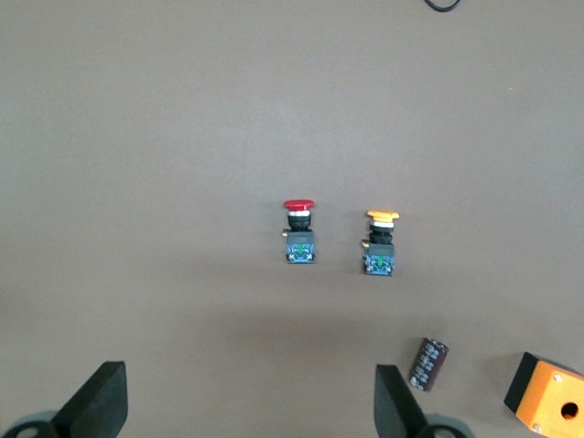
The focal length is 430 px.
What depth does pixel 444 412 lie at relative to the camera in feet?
1.870

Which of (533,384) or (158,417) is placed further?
(158,417)

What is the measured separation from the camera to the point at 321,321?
564mm

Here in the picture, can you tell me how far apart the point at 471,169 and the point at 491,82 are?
11.2 cm

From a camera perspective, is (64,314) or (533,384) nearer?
(533,384)

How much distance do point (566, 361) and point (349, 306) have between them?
0.970 feet

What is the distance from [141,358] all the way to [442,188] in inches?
17.99

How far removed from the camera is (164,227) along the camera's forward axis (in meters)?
0.557

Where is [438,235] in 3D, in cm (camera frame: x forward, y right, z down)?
(55.5, 18.9, 2.1)

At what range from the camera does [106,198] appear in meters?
0.555

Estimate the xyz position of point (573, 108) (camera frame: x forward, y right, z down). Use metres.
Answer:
(0.544, 0.357, -0.140)

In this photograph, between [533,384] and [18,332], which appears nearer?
[533,384]

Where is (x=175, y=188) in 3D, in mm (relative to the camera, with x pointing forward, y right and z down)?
(554, -152, -40)

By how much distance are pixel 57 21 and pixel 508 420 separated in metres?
0.792

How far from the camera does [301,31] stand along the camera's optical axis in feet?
1.772

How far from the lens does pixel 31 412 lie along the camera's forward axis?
22.60 inches

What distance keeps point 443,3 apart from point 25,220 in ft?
2.003

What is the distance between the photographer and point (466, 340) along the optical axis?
56.4 cm

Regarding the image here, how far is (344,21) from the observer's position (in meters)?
0.539

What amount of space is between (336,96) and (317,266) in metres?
0.220

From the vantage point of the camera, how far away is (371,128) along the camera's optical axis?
0.547 m
